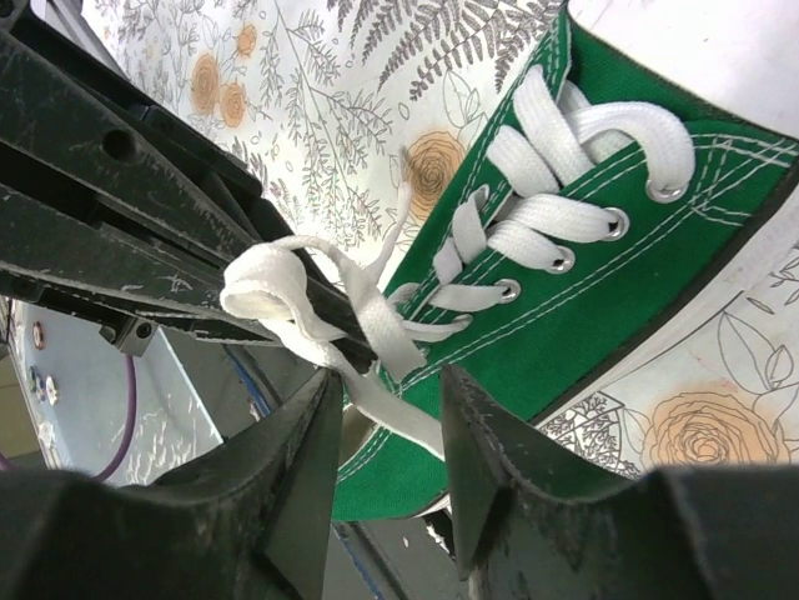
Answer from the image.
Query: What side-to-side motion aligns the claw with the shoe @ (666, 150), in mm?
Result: 66 mm right, more or less.
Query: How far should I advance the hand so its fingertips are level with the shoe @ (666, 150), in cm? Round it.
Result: 3 cm along the approach axis.
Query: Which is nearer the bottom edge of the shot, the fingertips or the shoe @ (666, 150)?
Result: The fingertips are nearer the bottom of the shot than the shoe @ (666, 150).
